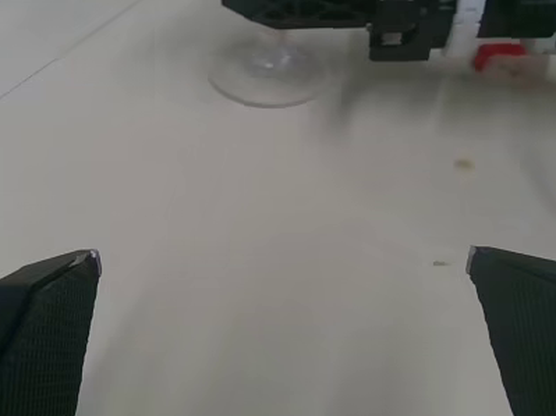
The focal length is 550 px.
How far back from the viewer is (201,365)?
0.178 m

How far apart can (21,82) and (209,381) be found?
0.663 feet

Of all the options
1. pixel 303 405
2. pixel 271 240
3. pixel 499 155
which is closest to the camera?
pixel 303 405

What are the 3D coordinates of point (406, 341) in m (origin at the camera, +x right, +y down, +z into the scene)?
(0.044, 0.046, 0.192)

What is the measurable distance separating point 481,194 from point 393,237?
5.2cm

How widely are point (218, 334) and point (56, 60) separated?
7.97 inches

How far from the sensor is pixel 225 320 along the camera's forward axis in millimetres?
192

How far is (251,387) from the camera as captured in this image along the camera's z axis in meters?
0.175

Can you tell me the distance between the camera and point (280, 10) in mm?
253

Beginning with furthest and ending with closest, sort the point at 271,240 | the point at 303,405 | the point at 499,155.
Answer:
the point at 499,155 → the point at 271,240 → the point at 303,405

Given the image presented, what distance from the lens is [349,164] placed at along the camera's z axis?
0.257 meters

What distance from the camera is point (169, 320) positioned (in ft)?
0.619

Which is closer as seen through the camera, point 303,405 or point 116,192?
point 303,405

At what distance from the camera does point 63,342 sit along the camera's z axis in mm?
81

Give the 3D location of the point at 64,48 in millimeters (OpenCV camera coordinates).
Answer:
(-124, -94, 314)

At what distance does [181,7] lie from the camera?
14.06 inches

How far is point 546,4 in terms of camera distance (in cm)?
23.1

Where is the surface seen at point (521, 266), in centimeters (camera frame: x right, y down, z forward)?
(3.9, 0.9, 9.0)

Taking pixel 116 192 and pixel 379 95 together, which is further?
pixel 379 95

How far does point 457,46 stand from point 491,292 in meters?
0.181

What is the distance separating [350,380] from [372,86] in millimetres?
178

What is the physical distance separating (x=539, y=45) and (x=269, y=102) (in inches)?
5.03

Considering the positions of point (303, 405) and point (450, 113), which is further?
point (450, 113)
